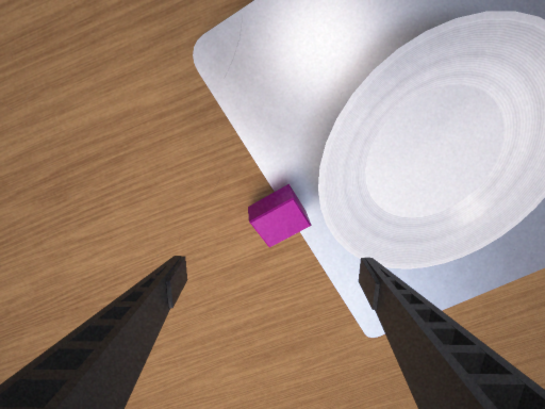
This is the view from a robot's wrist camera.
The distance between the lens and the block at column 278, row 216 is 20.6 centimetres.
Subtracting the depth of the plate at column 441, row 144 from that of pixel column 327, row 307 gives 8.8 centimetres.
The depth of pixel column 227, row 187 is 21.7 centimetres.
